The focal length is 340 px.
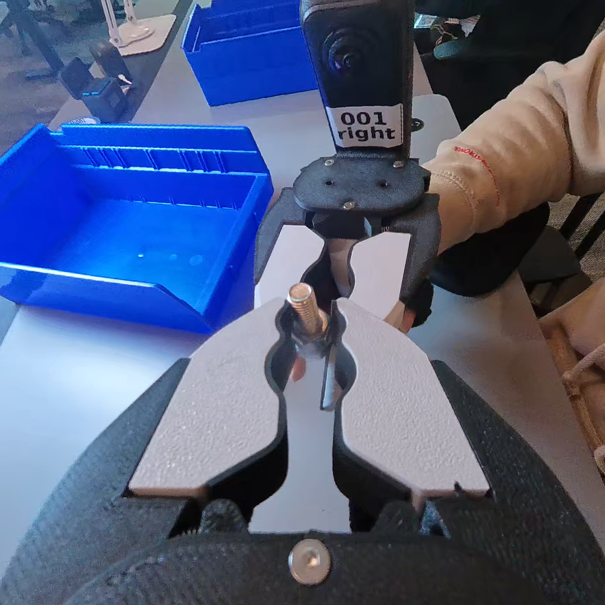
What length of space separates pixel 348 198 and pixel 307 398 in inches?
7.35

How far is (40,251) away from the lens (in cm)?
45.5

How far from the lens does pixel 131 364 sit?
0.354 meters

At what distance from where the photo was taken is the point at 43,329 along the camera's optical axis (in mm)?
397

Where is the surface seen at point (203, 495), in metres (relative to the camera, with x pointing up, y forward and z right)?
(-0.036, 0.061, -0.018)

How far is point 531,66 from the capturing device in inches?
29.81

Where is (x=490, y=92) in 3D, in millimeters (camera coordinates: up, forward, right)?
(457, 789, 417)

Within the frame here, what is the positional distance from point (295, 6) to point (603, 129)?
0.684m

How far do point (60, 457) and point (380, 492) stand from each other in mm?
352

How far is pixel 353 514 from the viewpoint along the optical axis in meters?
0.247

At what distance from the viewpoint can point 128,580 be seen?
45 mm

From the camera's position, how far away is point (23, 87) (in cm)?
279.4

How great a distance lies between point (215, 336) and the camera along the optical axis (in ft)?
0.339

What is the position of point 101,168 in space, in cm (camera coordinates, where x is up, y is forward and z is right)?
(17.0, 47.3, -26.2)

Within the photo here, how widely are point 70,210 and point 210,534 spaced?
21.95 inches

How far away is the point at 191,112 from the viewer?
0.699 meters
